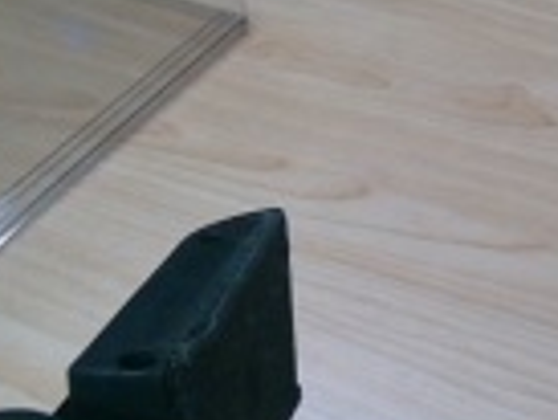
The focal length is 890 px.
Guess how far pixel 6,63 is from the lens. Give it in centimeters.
28.8

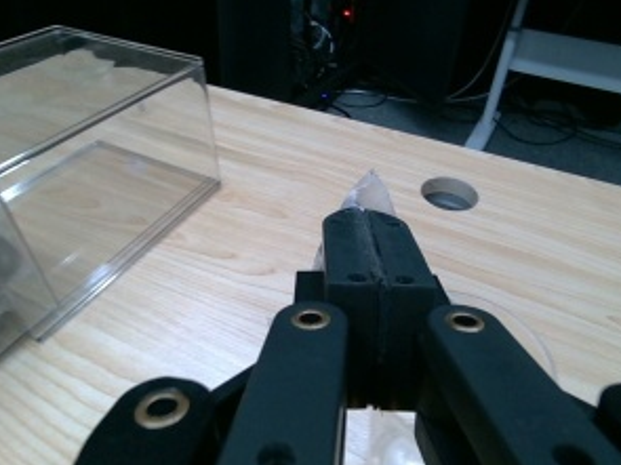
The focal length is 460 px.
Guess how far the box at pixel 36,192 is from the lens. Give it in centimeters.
24.6

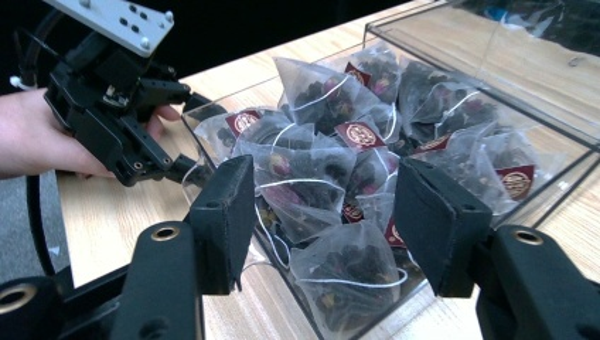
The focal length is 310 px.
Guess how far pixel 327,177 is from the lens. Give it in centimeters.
14.1

